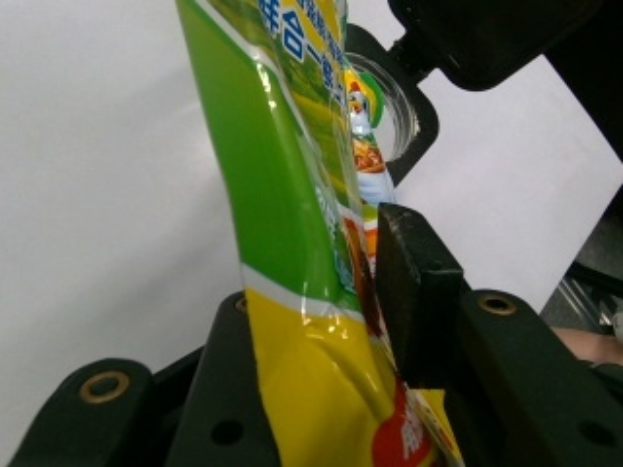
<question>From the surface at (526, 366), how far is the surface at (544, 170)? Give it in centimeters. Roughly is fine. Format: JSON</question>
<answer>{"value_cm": 36}</answer>
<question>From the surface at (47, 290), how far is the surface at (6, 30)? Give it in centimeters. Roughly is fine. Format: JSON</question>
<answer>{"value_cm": 14}</answer>
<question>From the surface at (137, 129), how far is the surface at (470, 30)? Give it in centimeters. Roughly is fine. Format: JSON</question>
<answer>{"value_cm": 18}</answer>
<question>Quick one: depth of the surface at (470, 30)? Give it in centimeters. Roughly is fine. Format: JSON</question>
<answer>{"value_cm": 19}</answer>
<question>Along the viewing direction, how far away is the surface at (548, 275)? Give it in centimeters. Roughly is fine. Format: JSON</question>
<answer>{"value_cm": 34}</answer>
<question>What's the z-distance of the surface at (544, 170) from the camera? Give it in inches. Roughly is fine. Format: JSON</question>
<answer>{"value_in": 14}</answer>
